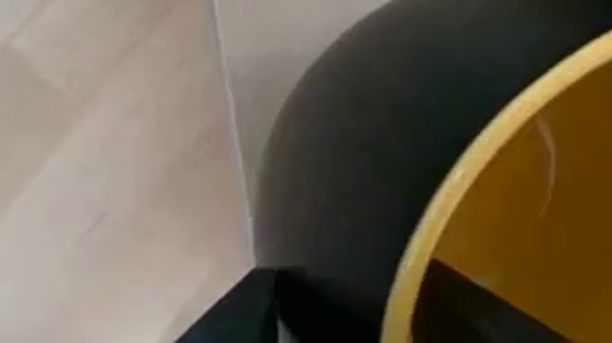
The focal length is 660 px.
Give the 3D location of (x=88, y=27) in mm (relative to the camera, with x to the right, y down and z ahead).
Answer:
(-101, -67, 302)

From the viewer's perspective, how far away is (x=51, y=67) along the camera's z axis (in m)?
0.298

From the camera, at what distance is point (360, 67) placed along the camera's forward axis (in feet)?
0.358

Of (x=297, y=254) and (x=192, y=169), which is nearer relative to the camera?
(x=297, y=254)

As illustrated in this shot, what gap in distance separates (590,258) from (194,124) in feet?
0.685

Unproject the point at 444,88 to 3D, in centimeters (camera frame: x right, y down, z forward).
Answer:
(1.9, -1.1, 9.1)

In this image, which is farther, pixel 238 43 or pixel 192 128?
pixel 192 128

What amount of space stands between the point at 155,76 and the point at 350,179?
0.233 meters

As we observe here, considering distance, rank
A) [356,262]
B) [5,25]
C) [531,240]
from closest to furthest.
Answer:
[356,262] < [531,240] < [5,25]

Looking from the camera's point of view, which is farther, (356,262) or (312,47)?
(312,47)

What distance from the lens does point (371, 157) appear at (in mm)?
94

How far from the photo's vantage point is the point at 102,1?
30.3 centimetres

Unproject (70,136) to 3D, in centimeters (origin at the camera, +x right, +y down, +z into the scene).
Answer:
(-11.0, -1.6, 30.2)

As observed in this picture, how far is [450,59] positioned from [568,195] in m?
0.071

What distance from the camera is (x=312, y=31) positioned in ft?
0.562

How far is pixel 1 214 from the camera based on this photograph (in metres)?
0.295

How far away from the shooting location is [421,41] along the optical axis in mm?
103

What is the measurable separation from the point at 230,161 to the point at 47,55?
0.098 meters

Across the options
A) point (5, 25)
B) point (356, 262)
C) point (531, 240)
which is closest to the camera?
point (356, 262)

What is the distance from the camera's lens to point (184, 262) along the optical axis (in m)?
0.318

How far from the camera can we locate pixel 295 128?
117 millimetres

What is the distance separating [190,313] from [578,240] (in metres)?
0.213
